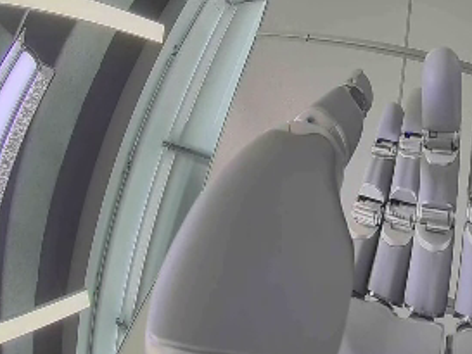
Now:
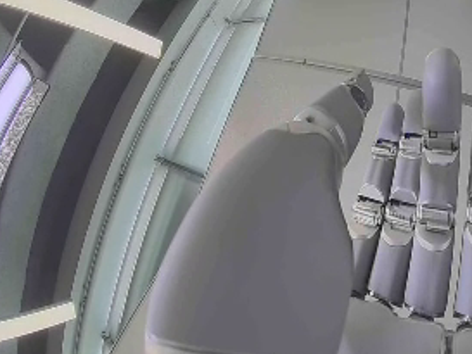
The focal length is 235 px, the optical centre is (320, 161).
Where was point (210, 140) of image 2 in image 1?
[216, 122]
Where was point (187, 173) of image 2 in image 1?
[194, 156]
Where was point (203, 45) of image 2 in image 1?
[205, 28]
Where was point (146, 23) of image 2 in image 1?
[147, 9]
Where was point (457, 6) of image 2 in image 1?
out of view
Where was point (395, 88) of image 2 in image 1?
[400, 61]
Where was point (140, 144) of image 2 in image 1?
[147, 130]
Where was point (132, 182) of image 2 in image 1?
[140, 168]
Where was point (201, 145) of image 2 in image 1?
[207, 128]
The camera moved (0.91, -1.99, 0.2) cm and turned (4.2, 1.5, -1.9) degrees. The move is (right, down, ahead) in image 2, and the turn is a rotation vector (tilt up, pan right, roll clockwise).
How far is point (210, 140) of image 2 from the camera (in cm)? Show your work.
Match in image 1: (216, 122)
Lens distortion: too large to triangulate
Depth by eye: about 184.8 cm
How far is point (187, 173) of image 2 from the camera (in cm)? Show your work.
Match in image 1: (194, 156)
Lens distortion: too large to triangulate
Depth by eye: about 179.4 cm
